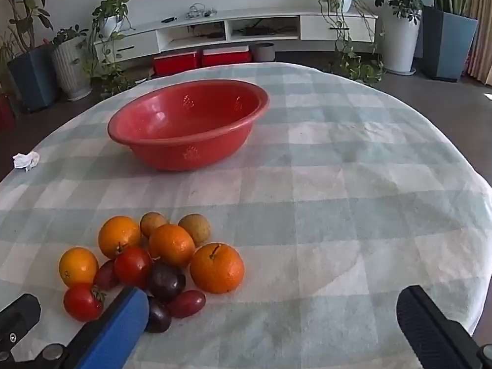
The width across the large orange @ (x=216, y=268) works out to 1.5 inches.
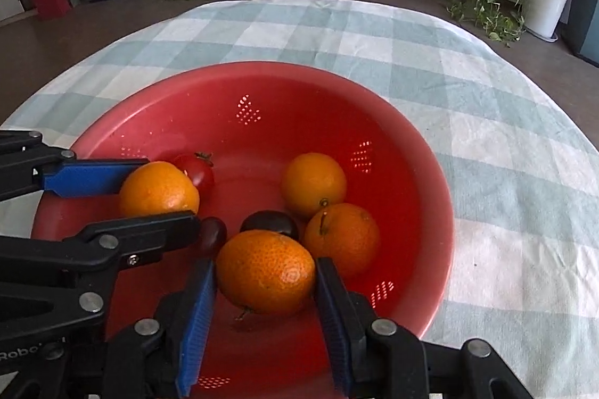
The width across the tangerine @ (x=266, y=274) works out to 1.4 inches.
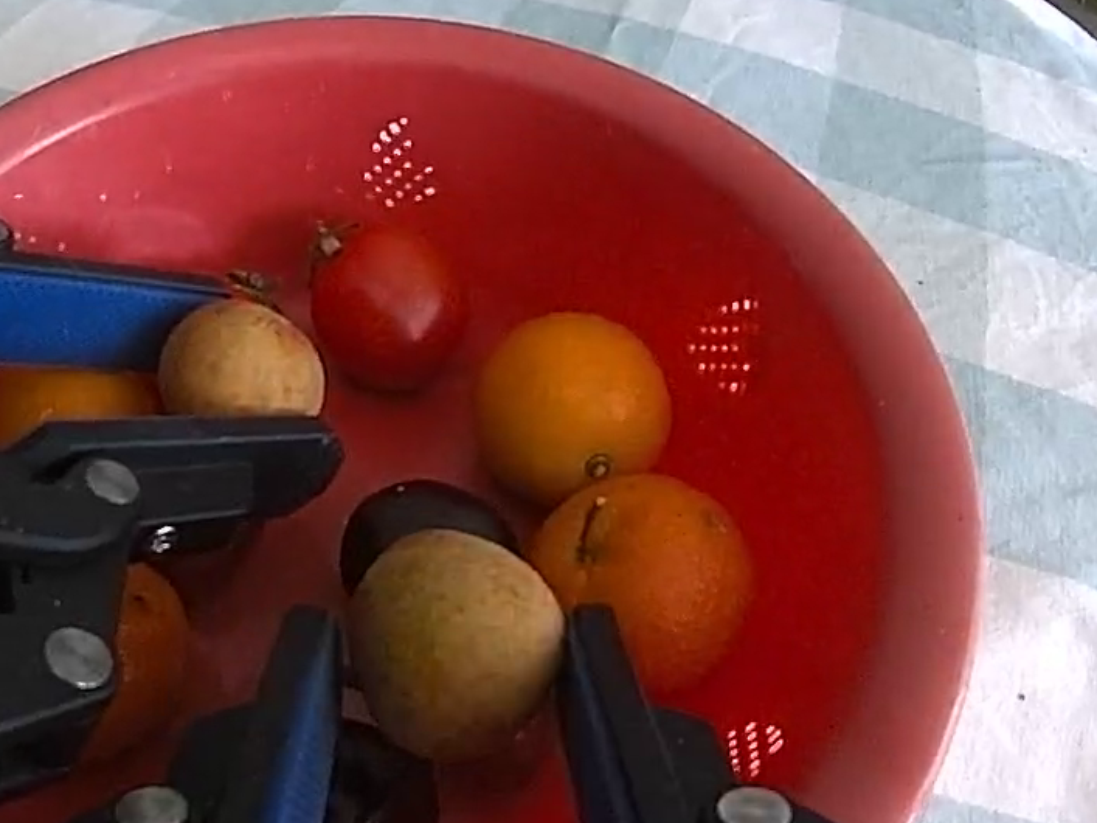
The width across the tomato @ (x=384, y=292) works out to 1.2 inches.
